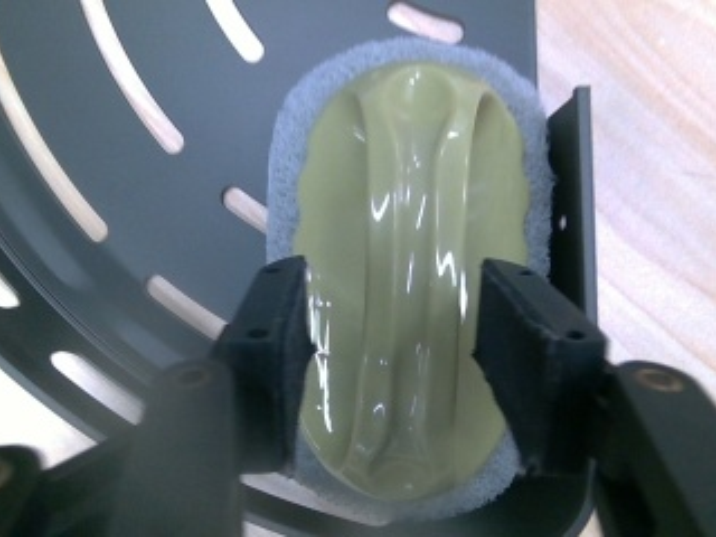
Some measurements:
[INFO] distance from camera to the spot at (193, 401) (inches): 2.5
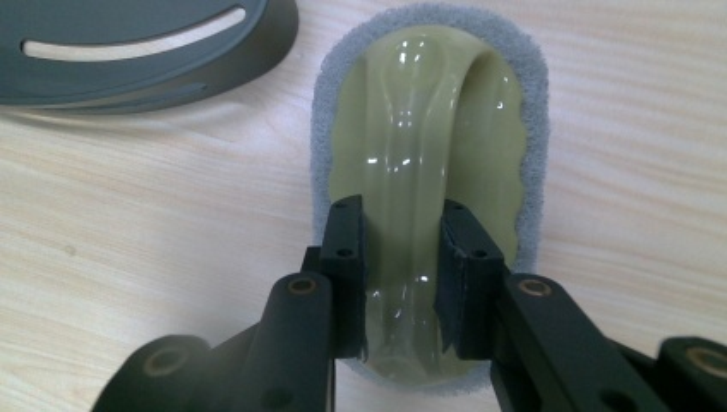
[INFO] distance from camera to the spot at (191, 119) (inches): 7.4
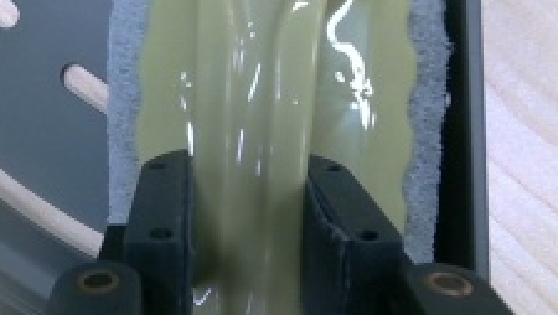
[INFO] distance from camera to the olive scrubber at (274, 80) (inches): 3.7
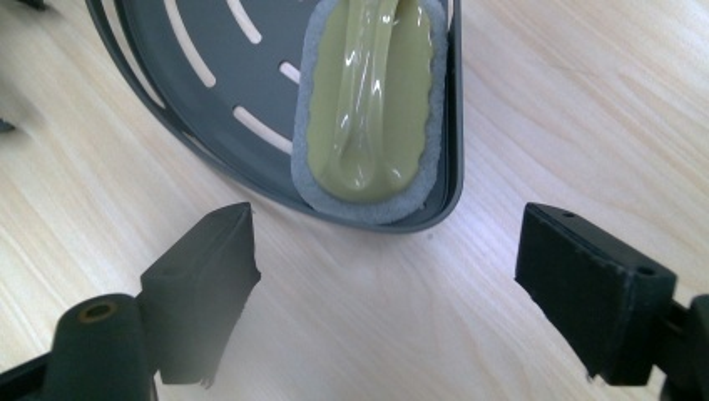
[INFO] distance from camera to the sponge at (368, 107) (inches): 6.8
